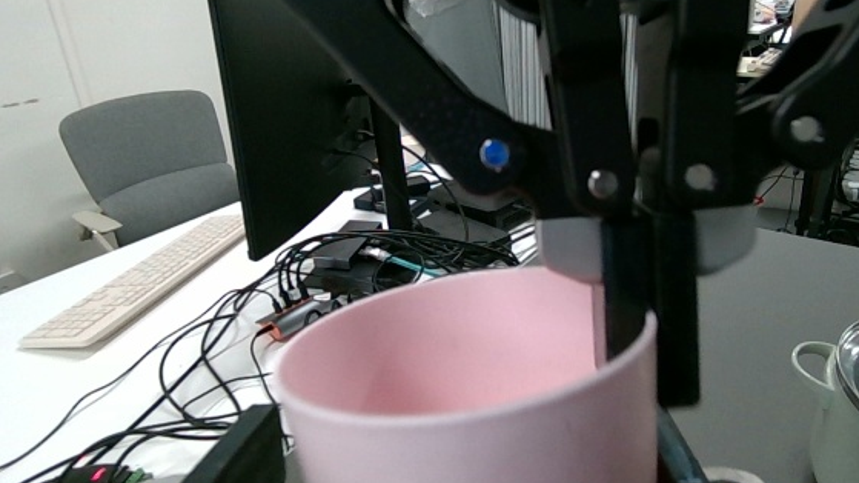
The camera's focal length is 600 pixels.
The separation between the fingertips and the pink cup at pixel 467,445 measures 8 centimeters.
